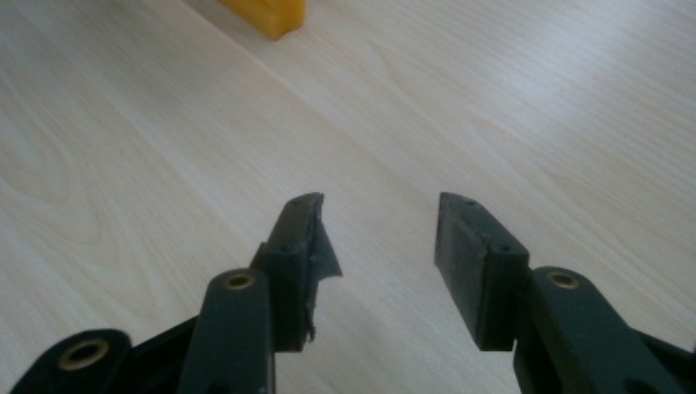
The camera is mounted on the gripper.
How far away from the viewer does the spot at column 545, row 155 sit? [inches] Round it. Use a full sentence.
In camera coordinates, the spot at column 545, row 155 has a depth of 8 inches.
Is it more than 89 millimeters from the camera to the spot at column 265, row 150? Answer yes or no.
Yes.
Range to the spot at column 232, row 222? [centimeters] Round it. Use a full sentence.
The spot at column 232, row 222 lies at roughly 17 centimeters from the camera.
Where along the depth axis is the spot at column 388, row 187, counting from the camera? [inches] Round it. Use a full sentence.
From where the picture was taken, the spot at column 388, row 187 is about 7 inches away.
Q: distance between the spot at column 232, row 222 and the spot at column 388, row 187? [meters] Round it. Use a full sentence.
As the crow flies, the spot at column 232, row 222 to the spot at column 388, row 187 is 0.08 meters.
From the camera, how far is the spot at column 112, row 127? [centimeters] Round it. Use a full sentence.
In camera coordinates, the spot at column 112, row 127 has a depth of 19 centimeters.
